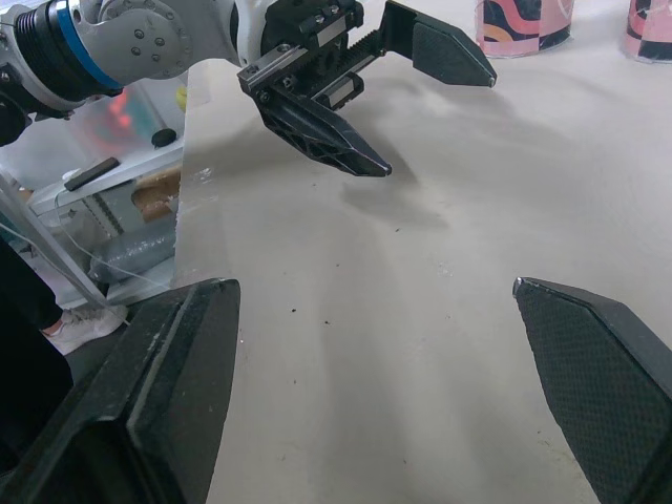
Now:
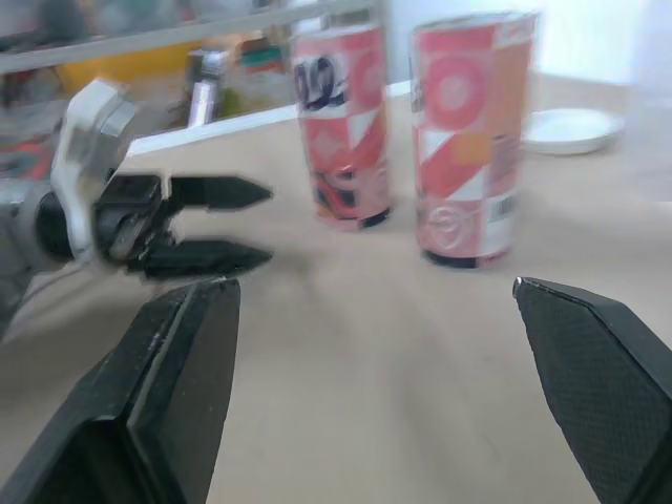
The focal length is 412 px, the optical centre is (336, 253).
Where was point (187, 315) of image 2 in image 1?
on the gripper
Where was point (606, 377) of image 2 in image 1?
on the gripper
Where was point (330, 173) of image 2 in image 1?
out of view
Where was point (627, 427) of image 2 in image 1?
on the gripper
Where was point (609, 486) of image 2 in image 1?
on the gripper
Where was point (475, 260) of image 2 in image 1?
out of view
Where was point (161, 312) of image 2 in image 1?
on the gripper
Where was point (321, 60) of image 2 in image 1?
out of view
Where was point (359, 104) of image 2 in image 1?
out of view
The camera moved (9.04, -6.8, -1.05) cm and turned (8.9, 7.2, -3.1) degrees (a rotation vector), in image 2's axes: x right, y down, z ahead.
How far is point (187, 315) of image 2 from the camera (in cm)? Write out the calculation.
In image 1: it moves with the camera, so can't triangulate
Depth ≈ 7.1 cm
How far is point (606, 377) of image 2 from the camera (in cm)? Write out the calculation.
In image 1: it moves with the camera, so can't triangulate
Depth ≈ 6.8 cm
